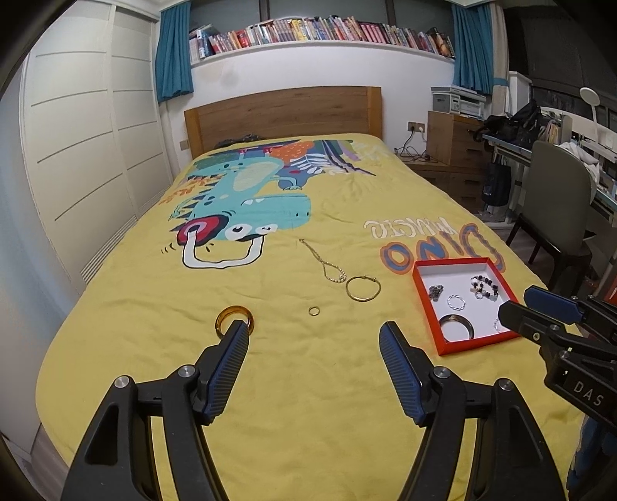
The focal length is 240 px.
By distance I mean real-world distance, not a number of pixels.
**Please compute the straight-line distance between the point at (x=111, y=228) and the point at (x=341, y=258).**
131.6 centimetres.

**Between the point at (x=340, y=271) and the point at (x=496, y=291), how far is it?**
36.1 centimetres.

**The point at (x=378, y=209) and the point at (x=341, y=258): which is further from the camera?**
The point at (x=378, y=209).

